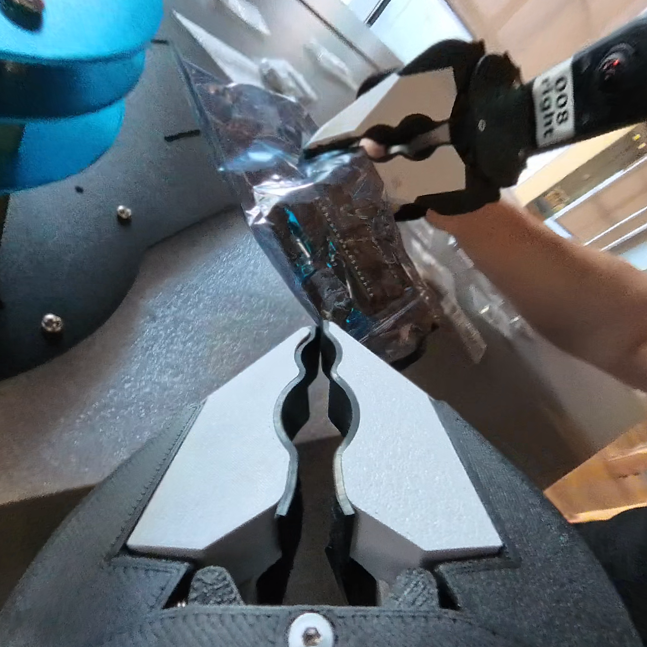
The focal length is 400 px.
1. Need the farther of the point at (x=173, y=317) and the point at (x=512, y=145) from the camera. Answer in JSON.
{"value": "point at (x=512, y=145)"}
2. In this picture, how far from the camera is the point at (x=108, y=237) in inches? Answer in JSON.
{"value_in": 5.6}
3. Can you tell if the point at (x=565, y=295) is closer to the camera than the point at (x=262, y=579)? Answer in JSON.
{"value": false}
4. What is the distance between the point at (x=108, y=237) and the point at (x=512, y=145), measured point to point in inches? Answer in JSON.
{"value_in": 9.5}
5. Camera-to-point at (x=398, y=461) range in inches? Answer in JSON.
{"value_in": 3.0}
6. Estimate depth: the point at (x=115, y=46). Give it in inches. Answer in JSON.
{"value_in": 3.1}
